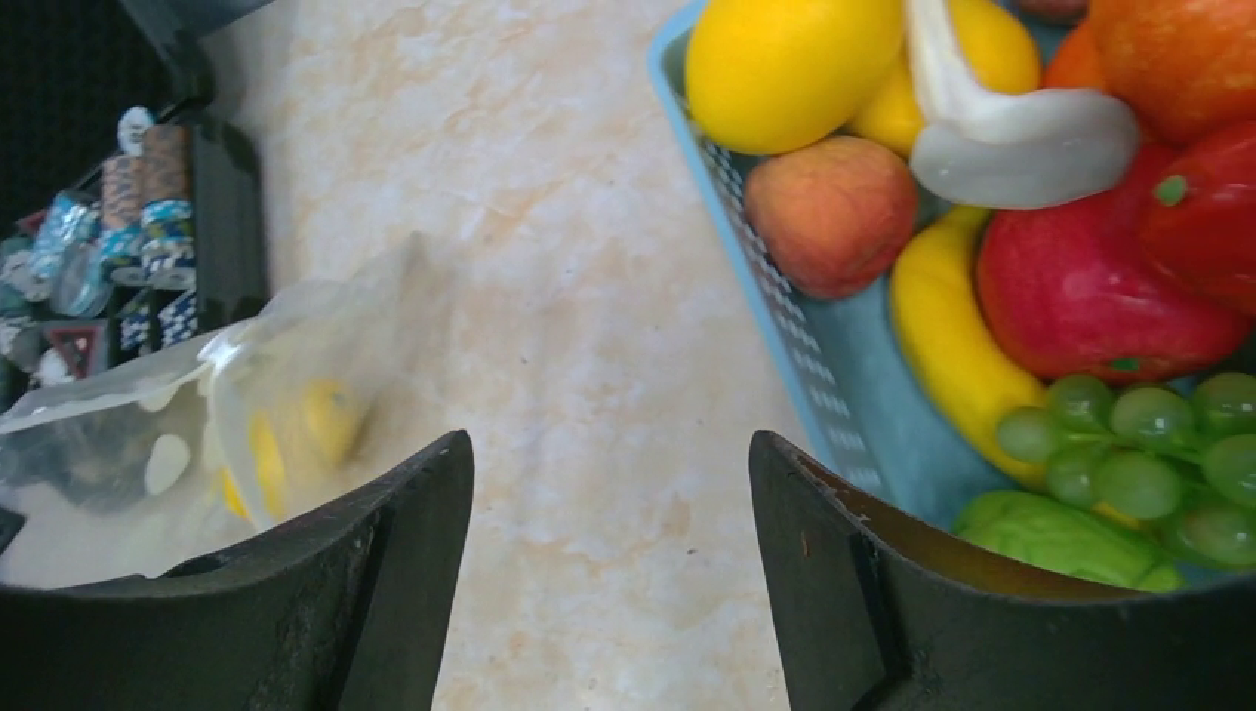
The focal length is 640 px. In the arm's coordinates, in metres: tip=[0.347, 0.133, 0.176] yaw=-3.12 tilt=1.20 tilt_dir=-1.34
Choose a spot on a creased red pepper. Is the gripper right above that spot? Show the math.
Creased red pepper: at (1197, 237)
Spot straight below the gripper: (782, 492)
Gap right in the image: about 0.128 m
Gap up in the image: about 0.046 m
Image right, in the arm's axes = (cos(yaw), sin(yaw)) = (cos(-3.12), sin(-3.12)) = (-1.000, -0.022)
Image up, in the arm's axes = (-sin(yaw), cos(yaw)) = (0.022, -1.000)
Move = gap right * image right + gap up * image up = 0.128 * (-1.000, -0.022) + 0.046 * (0.022, -1.000) = (-0.127, -0.049) m
Target = tip + move = (0.347, 0.133) + (-0.127, -0.049) = (0.220, 0.084) m
Length of the move = sqrt((-0.127)^2 + (-0.049)^2) = 0.136 m
Lined up (within 0.02 m)? 0.136 >= 0.02, so no
